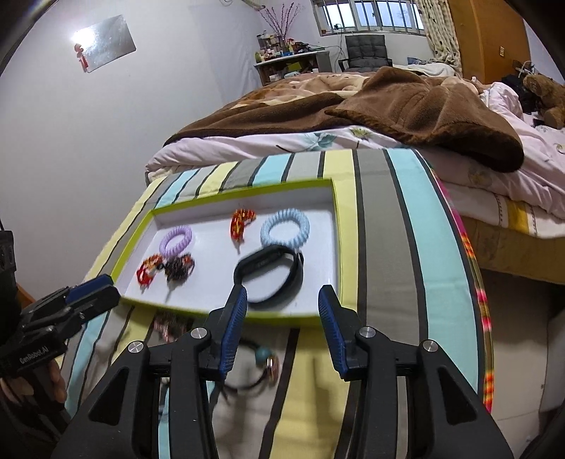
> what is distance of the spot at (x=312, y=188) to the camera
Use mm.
around 237 mm
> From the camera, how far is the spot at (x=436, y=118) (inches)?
around 13.3 in
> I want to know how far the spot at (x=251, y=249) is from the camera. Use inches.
around 9.0 in
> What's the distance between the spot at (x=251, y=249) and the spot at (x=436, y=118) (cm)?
around 48.3 cm
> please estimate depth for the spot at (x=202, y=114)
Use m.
around 1.476 m
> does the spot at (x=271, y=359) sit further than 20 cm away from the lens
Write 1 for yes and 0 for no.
0
